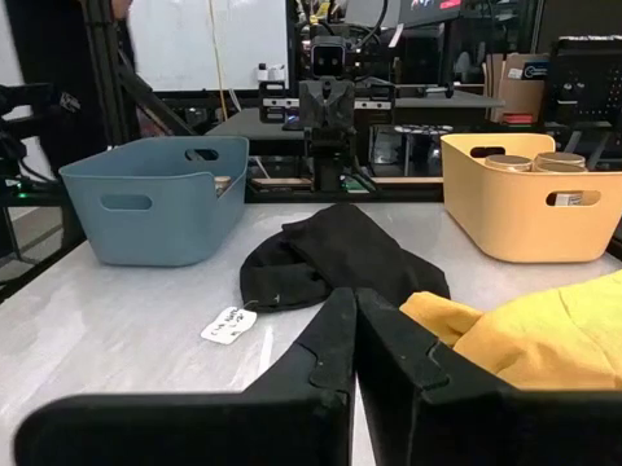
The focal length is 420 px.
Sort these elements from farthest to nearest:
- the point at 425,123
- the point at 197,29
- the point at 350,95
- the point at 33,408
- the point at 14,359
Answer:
the point at 197,29, the point at 425,123, the point at 350,95, the point at 14,359, the point at 33,408

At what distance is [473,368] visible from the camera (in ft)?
0.215

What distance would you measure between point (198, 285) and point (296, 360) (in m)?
0.434

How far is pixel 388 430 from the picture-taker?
73 millimetres

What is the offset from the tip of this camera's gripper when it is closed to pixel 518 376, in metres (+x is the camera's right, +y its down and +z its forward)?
(0.131, 0.079, 0.178)

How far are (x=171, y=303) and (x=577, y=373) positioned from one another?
365 mm

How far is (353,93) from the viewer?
54.8 cm

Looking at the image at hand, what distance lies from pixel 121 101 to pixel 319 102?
1.201 ft

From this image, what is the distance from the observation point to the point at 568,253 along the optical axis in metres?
0.500

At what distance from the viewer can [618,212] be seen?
482 millimetres

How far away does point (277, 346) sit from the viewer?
14.73 inches

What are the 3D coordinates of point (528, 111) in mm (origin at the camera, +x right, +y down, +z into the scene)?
(1240, -693, 2399)

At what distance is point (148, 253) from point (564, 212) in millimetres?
481

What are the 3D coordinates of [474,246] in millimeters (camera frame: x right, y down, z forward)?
(223, 19, 575)

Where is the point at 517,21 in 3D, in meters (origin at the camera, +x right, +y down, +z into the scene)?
(1.414, -1.450, 2.866)

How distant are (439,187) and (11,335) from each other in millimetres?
701

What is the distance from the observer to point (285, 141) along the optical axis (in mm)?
1087

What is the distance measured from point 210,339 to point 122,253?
0.192m

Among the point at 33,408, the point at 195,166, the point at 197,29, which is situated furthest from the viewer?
the point at 197,29

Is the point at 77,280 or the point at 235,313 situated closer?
the point at 235,313

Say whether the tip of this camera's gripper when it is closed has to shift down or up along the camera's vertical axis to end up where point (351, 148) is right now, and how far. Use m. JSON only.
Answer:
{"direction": "up", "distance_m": 0.169}

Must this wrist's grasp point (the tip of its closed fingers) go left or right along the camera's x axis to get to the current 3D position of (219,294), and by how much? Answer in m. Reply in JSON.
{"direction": "left", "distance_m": 0.111}

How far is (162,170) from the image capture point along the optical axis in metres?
0.730

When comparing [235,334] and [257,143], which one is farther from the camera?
[257,143]

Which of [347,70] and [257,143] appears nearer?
[347,70]

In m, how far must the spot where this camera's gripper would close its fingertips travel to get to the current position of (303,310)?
0.327

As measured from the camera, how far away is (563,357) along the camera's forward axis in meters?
0.279
